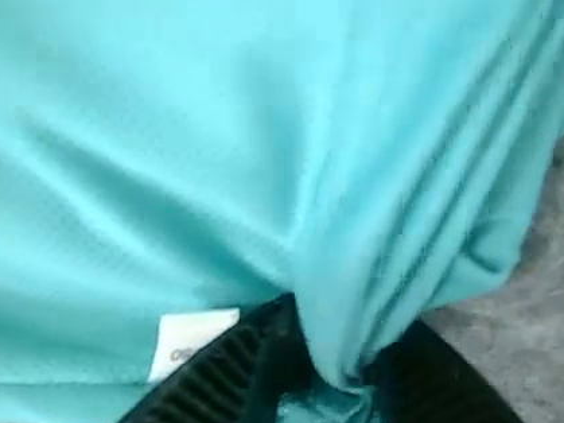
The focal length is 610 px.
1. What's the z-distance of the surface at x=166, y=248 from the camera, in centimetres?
About 12.2 centimetres.
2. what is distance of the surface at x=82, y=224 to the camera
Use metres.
Depth: 0.122 metres.
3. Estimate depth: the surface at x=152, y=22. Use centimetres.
Around 10.6 centimetres.
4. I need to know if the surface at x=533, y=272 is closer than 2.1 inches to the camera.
No
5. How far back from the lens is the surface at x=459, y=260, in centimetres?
10.4 centimetres, roughly.
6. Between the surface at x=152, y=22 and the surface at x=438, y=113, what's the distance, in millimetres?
Straight line: 50 millimetres.
